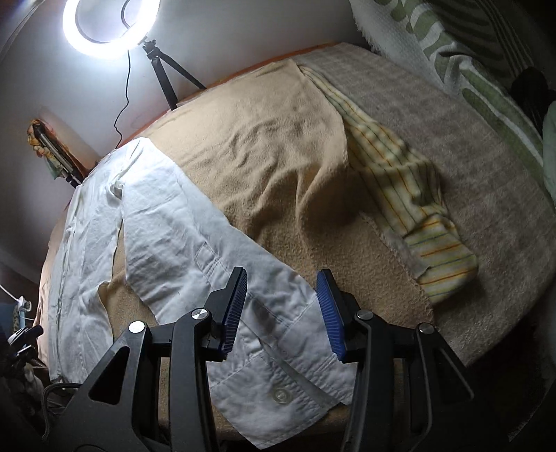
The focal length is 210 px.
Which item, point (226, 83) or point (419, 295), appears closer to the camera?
point (419, 295)

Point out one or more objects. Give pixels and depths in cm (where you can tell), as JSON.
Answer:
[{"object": "grey blanket", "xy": [487, 180]}, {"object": "buttoned cuff", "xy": [278, 382], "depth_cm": 10.1}, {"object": "yellow striped cloth", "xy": [410, 194], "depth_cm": 13.1}]

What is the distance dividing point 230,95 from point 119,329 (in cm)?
38.5

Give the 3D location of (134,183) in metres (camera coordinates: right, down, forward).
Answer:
(-0.186, -0.045, 0.226)

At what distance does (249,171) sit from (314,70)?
0.25 m

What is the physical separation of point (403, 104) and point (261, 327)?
0.893ft

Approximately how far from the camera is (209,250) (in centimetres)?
15.6

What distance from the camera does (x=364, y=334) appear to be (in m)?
0.07

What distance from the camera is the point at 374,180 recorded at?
0.467ft

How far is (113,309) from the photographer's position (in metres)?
0.17

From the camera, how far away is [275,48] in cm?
42.5

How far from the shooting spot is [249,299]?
12.9cm

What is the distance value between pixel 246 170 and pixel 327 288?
138 mm

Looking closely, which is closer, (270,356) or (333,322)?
(333,322)

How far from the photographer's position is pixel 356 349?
6.1cm

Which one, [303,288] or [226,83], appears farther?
[226,83]

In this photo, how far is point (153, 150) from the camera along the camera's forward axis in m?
0.32

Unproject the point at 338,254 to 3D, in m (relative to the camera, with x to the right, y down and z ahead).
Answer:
(0.037, 0.022, 0.130)
